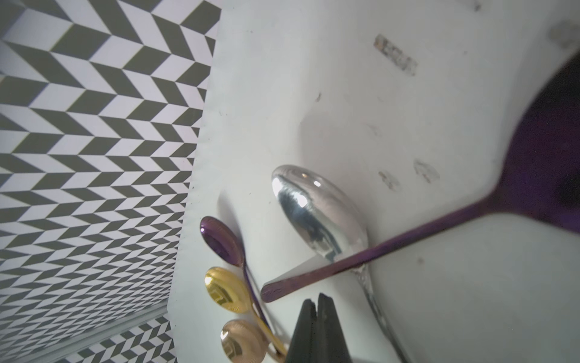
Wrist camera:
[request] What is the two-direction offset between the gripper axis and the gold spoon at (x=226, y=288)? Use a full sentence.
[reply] To center the gold spoon at (x=226, y=288) on the tool axis, the gripper moves 6.5 cm left and 5.4 cm down.
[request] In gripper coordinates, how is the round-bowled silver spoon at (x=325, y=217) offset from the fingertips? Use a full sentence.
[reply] The arm brings its fingertips to the round-bowled silver spoon at (x=325, y=217) by translating the gripper 0.5 cm right, 4.2 cm up and 0.6 cm forward.
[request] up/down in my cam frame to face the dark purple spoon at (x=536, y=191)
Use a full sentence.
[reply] To aim directly at the dark purple spoon at (x=536, y=191), the end effector must shift, in its own camera frame, up.
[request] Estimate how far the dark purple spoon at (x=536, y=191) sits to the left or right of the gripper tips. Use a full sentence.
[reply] With respect to the gripper tips, the lateral displacement of the dark purple spoon at (x=536, y=191) is 5.5 cm right.
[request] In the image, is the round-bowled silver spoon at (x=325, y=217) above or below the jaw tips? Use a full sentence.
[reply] In the image, the round-bowled silver spoon at (x=325, y=217) is above the jaw tips.
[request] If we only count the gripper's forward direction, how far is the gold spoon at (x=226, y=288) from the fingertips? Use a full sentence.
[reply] The approach depth from the fingertips to the gold spoon at (x=226, y=288) is about 5.2 cm.
